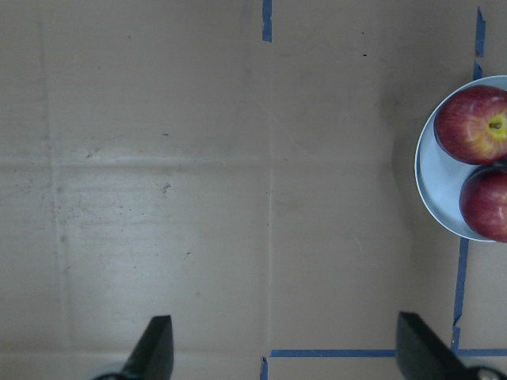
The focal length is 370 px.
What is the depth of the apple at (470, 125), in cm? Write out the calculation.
True size ≈ 7.4 cm
Opposite edges: (470, 87), (470, 163)
Apparent size = 163 − 87 = 76 px
Distance = focal length × true size / apparent size = 370 × 7.4 / 76 = 36.0 cm
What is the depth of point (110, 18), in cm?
40.0
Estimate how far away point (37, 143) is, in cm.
42.0
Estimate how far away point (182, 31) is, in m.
0.402
